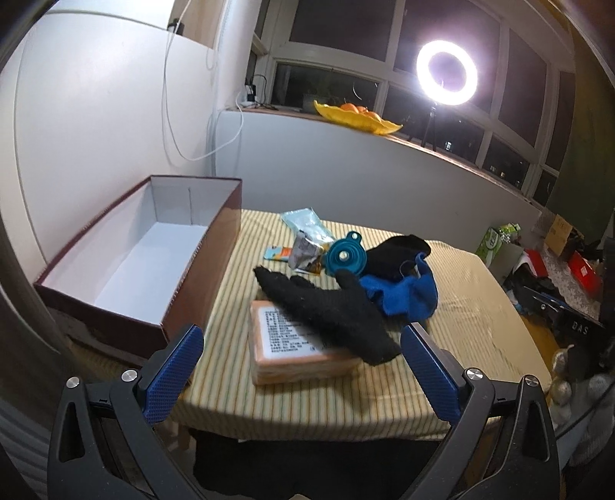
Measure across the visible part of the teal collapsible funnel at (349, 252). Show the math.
Physical size ≈ 6.5 cm
Endpoints: (323, 254), (365, 252)
Apparent size = √((365 - 323)² + (254 - 252)²) = 42 px
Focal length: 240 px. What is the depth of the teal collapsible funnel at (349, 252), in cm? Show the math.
Distance = focal length × physical size / apparent size = 240 × 6.5 / 42 = 37.1 cm
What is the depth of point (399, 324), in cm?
30.4
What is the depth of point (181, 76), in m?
0.351
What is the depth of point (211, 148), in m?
0.644
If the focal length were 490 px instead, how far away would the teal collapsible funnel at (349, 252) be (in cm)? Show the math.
Distance = focal length × physical size / apparent size = 490 × 6.5 / 42 = 75.8 cm
